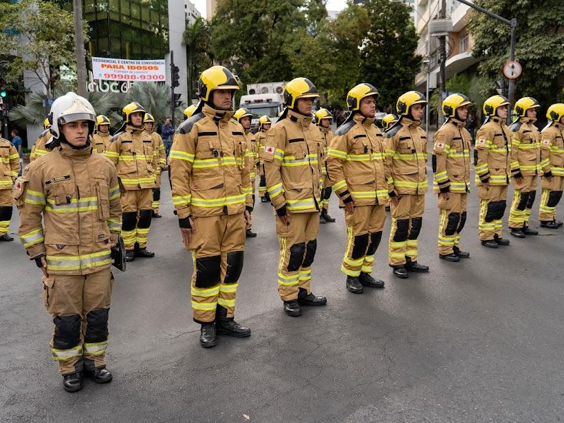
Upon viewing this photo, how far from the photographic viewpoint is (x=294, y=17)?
40.7 metres

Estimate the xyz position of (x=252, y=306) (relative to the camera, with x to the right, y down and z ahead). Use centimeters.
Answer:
(-33, 106, 599)

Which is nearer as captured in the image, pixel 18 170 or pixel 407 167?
pixel 407 167

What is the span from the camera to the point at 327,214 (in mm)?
11669

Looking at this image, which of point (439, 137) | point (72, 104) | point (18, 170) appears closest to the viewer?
point (72, 104)

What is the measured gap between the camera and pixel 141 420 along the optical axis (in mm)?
3693

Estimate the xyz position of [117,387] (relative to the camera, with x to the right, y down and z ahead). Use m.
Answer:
(-1.27, 1.37, 4.18)

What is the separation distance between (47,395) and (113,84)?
3312 centimetres

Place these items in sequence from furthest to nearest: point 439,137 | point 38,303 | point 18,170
point 18,170 → point 439,137 → point 38,303

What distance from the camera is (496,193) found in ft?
27.6

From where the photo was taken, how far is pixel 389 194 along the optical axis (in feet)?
23.5

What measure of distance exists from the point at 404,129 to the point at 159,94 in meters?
21.4

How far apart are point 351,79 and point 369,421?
43.7m

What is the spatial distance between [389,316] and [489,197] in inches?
150

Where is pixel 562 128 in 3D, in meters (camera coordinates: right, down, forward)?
(5.36, -1.59, 10.08)

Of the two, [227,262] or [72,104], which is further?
[227,262]

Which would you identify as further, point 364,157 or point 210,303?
point 364,157

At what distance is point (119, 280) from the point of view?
23.5 feet

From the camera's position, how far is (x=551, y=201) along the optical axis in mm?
9956

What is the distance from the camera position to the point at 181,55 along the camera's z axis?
43.0 m

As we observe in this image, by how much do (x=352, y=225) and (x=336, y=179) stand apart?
60cm

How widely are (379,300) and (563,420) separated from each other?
8.94 ft

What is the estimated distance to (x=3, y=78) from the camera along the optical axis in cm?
2405
